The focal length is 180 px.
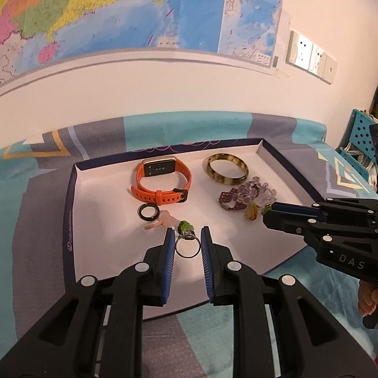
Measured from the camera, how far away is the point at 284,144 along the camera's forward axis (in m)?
0.365

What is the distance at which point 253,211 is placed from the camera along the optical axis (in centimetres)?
18.9

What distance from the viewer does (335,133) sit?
1.812 feet

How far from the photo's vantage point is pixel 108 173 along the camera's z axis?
21.4 centimetres

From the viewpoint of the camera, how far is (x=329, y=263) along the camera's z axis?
0.087 metres

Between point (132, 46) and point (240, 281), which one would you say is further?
point (132, 46)

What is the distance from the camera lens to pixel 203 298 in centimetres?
13.1

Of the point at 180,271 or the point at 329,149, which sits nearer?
the point at 180,271

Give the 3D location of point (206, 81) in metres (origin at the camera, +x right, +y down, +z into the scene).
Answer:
(0.033, -0.189, 0.274)

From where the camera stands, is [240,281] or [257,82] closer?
[240,281]

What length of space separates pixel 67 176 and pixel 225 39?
339 millimetres

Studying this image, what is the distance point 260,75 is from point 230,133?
0.146m

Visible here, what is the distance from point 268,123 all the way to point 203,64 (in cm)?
20.3

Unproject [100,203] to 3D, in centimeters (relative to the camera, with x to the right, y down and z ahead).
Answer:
(-10.1, 1.7, 18.7)

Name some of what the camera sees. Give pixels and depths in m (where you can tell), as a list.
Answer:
- mottled brown bangle [225, 173]
- small black ring [148, 211]
- orange watch [163, 183]: 0.220 m
- silver ring [187, 247]

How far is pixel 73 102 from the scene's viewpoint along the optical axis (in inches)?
8.34

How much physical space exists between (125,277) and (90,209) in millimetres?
138

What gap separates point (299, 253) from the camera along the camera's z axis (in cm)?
16.8
